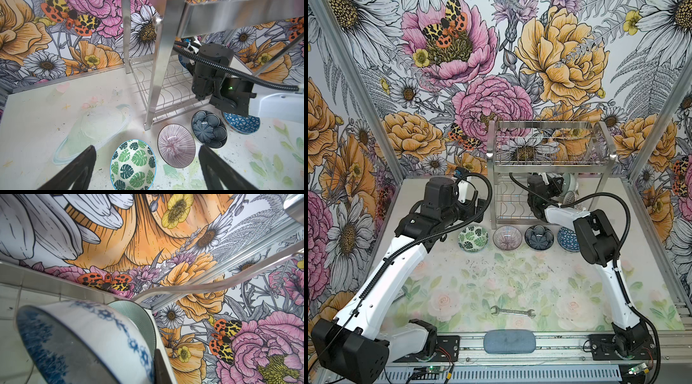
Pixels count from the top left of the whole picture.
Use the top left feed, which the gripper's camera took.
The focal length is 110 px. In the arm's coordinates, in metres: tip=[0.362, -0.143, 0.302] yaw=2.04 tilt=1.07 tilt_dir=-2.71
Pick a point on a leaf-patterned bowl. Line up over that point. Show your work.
Leaf-patterned bowl: at (133, 164)
Spot straight below the gripper: (141, 165)
Gap right in the image ≈ -0.024 m
Gap up in the image ≈ 0.003 m
Image right, in the arm's axes = (cos(yaw), sin(yaw)) = (cos(2.04), sin(2.04)) = (-0.452, 0.892)
Image up, in the arm's axes = (-sin(yaw), cos(yaw)) = (-0.892, -0.452)
Move = gap right * image right + gap up * image up = -0.024 * (-0.452, 0.892) + 0.003 * (-0.892, -0.452) = (0.008, -0.023) m
Goal = tip + move = (0.362, -0.143) + (0.008, -0.023) = (0.370, -0.166) m
Length of the move = sqrt(0.008^2 + (-0.023)^2) = 0.024 m
Already lined up (within 0.02 m)? 0.024 >= 0.02, so no
